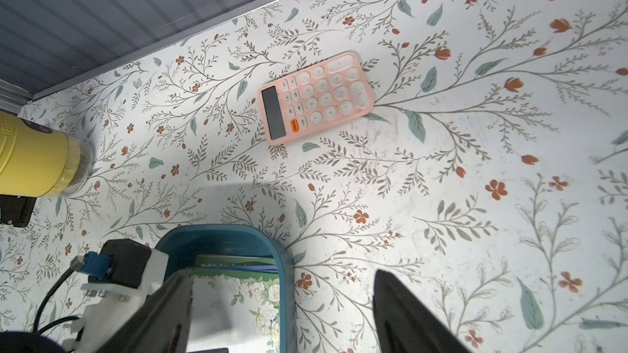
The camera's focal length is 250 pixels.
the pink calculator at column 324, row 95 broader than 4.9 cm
Yes.
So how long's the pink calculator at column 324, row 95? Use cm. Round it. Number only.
14
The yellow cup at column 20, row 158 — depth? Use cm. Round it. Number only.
35
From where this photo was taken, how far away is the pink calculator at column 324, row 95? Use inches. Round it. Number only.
12
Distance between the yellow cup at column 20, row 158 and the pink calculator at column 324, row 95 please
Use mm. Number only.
437
